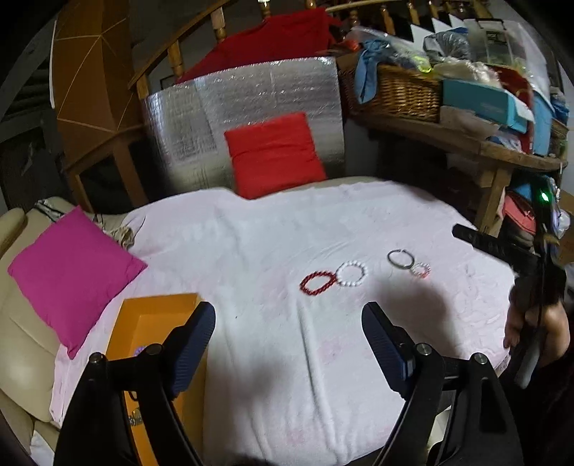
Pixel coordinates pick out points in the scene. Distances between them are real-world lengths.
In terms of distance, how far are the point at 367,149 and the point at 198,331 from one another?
4.272ft

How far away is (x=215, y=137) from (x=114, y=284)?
33.17 inches

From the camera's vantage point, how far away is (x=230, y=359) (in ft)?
1.057

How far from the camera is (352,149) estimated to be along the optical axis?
1122 mm

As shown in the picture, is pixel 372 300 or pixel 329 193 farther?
pixel 329 193

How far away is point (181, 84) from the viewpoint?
0.767 metres

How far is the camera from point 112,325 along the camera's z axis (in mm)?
406

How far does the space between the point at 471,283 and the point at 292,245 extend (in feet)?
1.419

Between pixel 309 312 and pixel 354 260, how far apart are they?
152mm

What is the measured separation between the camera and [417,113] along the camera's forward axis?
2.035 ft

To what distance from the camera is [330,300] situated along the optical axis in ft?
1.268

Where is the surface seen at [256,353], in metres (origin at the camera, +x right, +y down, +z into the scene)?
(-0.049, 0.174, 0.327)

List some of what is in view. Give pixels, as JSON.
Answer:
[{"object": "small pink bracelet", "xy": [420, 269]}]

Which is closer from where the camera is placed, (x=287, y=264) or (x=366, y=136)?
(x=287, y=264)

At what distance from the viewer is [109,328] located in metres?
0.397

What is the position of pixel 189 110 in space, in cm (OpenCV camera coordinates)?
(-48.0, -67.3, 86.6)

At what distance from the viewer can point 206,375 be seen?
0.300m

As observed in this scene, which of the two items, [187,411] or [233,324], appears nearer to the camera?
[187,411]
